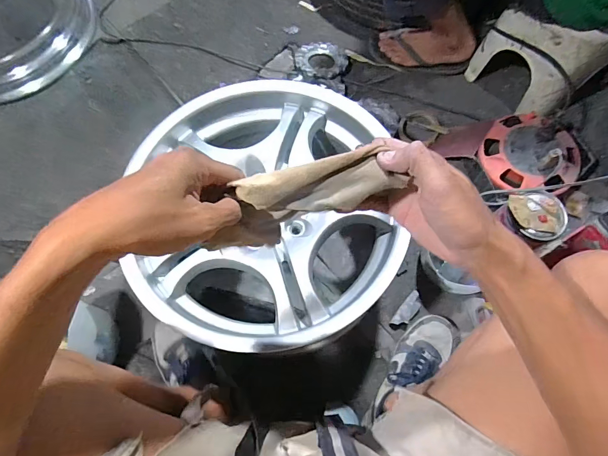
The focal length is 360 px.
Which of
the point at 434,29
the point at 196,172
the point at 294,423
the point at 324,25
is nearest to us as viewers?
the point at 196,172

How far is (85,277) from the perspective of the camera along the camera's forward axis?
22.8cm

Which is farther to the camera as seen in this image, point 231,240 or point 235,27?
point 235,27

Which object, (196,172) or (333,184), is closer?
(196,172)

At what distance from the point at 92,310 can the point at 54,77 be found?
0.778 metres

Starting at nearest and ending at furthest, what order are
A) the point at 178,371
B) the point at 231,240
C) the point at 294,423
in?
the point at 231,240 → the point at 294,423 → the point at 178,371

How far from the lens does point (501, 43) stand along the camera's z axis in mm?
793

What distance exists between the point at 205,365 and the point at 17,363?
43.0 centimetres

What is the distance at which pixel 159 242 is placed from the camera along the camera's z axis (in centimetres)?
23.5

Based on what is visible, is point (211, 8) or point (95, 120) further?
point (211, 8)

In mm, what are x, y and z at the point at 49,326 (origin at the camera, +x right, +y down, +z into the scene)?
(-158, 62, 226)

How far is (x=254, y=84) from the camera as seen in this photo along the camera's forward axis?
2.230ft

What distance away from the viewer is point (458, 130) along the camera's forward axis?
2.700 ft

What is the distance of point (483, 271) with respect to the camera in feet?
0.951

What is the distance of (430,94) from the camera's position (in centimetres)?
93.3

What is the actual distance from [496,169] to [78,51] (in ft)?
3.789

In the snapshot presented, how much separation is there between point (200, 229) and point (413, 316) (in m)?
0.583

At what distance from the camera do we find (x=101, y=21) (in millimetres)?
1060

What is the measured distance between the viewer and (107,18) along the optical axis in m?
1.063

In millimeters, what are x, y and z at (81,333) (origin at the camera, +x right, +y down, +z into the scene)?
(-390, 185, 634)

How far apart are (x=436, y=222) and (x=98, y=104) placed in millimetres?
997

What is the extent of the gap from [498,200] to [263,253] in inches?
20.17

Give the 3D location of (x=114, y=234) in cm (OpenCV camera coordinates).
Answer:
(-11.2, 0.4, 21.5)
